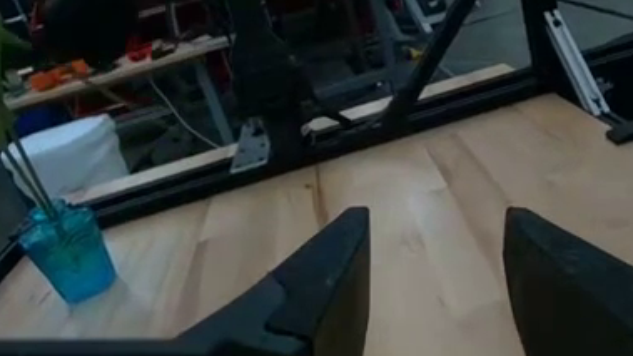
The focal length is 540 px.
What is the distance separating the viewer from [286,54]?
661 mm

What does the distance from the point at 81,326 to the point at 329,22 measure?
119.53 inches

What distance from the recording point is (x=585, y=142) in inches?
20.87

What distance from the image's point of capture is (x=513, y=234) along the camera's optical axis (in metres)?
0.096

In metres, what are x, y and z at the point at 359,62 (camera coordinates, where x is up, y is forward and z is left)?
(0.676, 3.133, -0.258)

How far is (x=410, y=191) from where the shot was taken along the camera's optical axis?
563 millimetres

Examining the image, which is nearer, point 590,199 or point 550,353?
point 550,353

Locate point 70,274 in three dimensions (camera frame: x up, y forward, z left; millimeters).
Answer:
(-94, 580, 239)

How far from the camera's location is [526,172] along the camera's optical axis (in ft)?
1.701

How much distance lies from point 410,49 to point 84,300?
2800 millimetres

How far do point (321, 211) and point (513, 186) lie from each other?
0.671 ft

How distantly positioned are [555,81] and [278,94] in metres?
0.356

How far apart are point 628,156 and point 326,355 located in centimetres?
51.0

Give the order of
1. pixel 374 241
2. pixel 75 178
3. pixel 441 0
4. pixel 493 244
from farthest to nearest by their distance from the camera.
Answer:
pixel 441 0 > pixel 75 178 > pixel 374 241 > pixel 493 244

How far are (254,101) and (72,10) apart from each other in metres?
0.273

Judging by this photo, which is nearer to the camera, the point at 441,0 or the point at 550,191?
the point at 550,191

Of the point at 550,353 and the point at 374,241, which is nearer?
the point at 550,353

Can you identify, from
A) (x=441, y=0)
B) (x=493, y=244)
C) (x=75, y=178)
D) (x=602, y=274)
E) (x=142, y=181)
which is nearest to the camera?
(x=602, y=274)

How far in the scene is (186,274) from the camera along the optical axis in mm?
567

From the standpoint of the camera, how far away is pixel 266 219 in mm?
613

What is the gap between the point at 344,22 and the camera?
331.2 cm

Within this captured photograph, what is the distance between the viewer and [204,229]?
64.3cm

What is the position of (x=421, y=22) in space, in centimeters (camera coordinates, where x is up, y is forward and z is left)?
(86.3, 291.1, -58.5)
